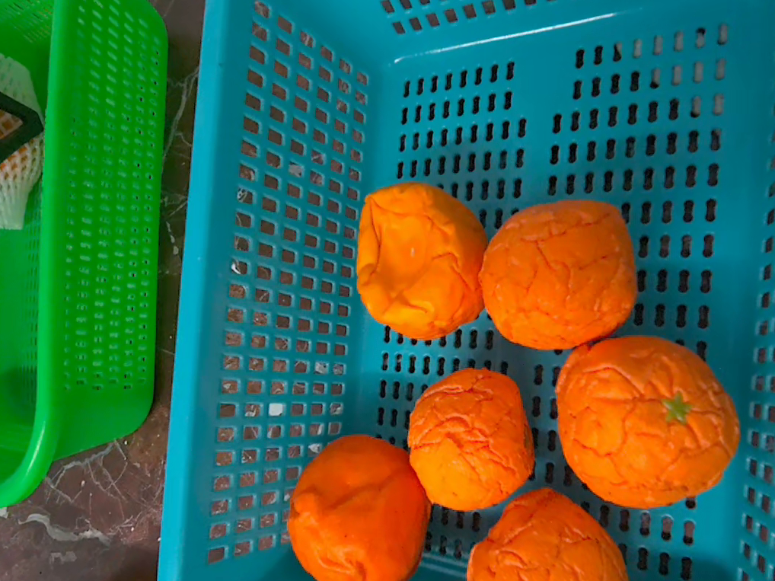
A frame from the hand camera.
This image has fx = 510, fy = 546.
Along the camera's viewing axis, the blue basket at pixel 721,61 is 23 centimetres out.
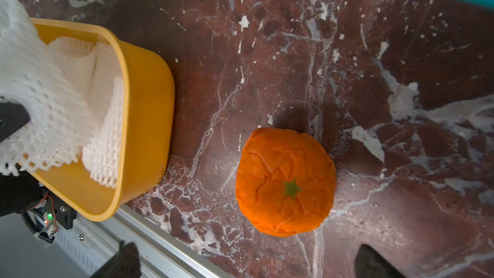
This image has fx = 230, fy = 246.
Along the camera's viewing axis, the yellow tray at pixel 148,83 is 20 centimetres out.
